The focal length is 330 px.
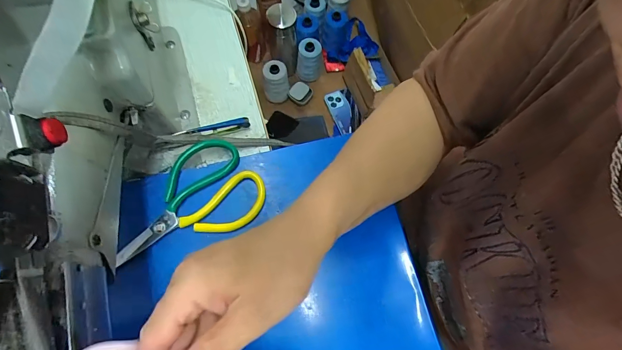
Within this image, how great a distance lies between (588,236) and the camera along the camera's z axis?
208 millimetres

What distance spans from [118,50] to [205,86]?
0.574ft

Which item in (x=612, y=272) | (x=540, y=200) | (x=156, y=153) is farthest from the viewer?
(x=156, y=153)

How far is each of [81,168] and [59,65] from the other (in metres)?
0.078

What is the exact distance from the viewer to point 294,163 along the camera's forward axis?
415mm

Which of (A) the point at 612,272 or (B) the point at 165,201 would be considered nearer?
(A) the point at 612,272

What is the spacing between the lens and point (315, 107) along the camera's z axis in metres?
0.926

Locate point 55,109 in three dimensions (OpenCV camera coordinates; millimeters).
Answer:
(-201, -52, 261)

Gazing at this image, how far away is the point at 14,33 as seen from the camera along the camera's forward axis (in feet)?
0.849

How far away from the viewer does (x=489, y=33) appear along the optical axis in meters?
0.264

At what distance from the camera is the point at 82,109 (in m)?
0.284

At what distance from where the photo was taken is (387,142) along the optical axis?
11.78 inches

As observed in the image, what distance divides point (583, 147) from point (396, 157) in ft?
0.450

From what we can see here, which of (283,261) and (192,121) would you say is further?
(192,121)

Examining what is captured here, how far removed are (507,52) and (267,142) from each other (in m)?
0.287

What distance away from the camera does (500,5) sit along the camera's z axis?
268 millimetres

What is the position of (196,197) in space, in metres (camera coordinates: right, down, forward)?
(-0.134, 0.026, 0.390)

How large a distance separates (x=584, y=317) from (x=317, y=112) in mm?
782

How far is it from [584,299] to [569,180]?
3.12 inches

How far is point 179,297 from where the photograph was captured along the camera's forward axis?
197mm

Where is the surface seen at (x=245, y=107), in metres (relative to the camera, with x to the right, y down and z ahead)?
(-0.091, -0.093, 0.457)

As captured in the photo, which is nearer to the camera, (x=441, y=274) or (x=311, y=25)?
(x=441, y=274)

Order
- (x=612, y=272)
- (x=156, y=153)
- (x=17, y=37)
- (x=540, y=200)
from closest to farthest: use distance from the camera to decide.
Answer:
(x=612, y=272)
(x=540, y=200)
(x=17, y=37)
(x=156, y=153)
